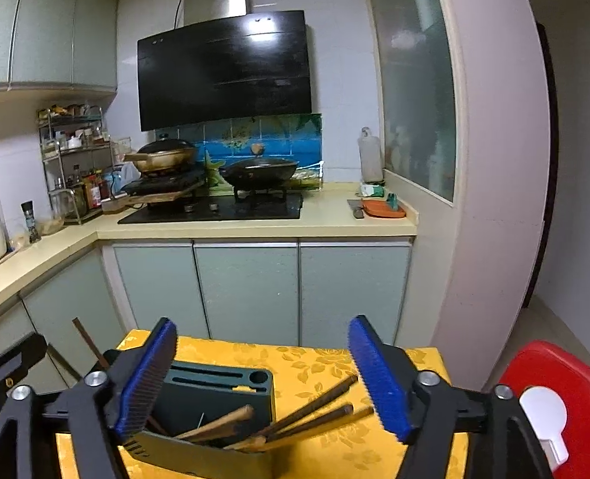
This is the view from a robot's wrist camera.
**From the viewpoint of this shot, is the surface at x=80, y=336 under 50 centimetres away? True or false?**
False.

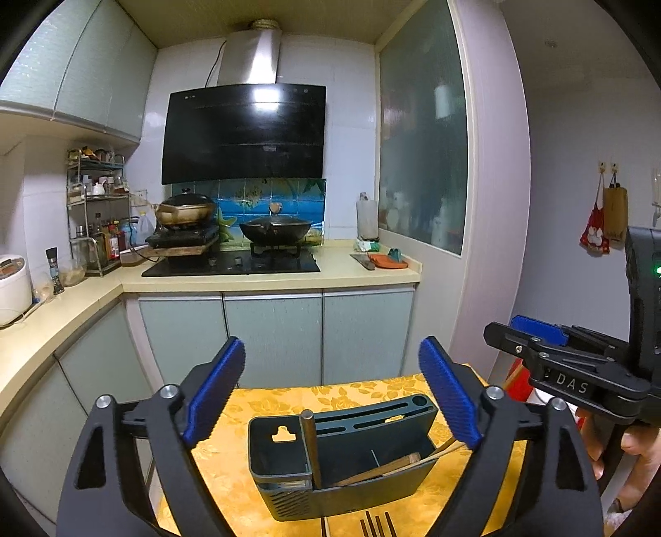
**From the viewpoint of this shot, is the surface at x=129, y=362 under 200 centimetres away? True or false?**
True.

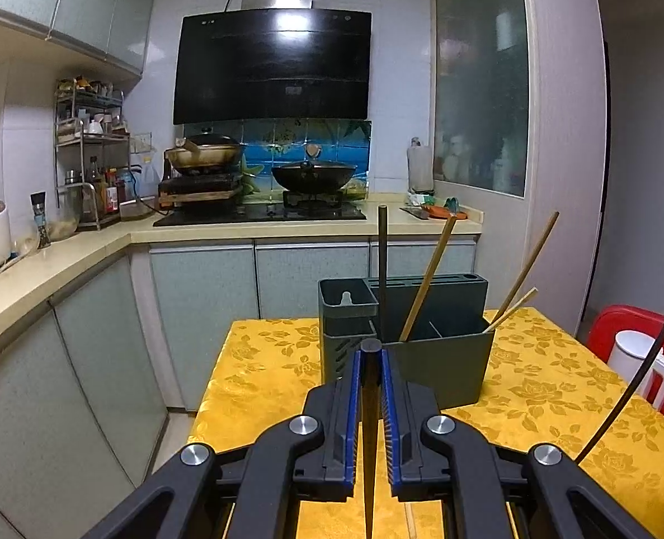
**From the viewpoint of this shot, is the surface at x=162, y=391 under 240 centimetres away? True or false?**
True.

